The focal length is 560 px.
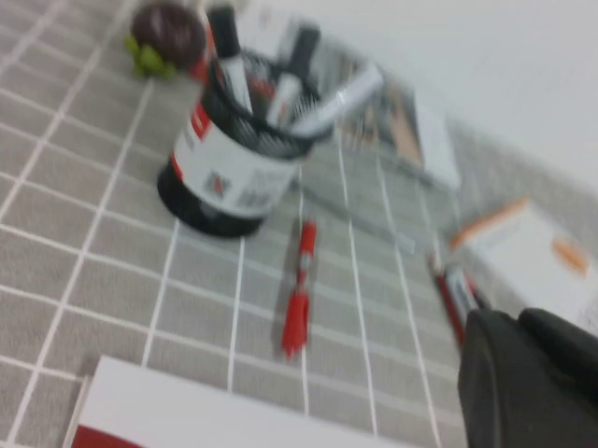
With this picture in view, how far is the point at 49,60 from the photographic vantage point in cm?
44.0

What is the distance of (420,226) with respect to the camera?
54.0 centimetres

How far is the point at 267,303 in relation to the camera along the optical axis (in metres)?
0.371

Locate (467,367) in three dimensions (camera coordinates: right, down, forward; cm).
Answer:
(3.3, 2.6, 10.8)

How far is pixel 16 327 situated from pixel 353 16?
0.569 m

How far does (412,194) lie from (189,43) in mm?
260

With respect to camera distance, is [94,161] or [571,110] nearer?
[94,161]

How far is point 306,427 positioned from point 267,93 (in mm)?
213

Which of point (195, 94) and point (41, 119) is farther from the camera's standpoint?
point (195, 94)

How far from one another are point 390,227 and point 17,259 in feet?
1.028

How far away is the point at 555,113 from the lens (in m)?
0.771

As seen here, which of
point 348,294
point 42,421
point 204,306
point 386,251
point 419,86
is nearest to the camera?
point 42,421

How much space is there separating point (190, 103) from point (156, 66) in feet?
0.131

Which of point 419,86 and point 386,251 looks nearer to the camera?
point 386,251

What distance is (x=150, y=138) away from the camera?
43.2cm

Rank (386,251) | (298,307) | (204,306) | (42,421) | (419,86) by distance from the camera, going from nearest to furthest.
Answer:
(42,421), (204,306), (298,307), (386,251), (419,86)

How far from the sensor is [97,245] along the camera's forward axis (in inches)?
13.25

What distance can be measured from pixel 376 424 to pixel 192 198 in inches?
7.25

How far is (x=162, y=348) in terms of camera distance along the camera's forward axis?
310 mm

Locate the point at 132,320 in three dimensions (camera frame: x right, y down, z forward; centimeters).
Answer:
(-8.9, 4.9, 31.3)

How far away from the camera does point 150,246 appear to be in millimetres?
357

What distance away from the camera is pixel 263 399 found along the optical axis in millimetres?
319

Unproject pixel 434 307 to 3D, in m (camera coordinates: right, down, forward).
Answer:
(0.114, 0.061, 0.458)
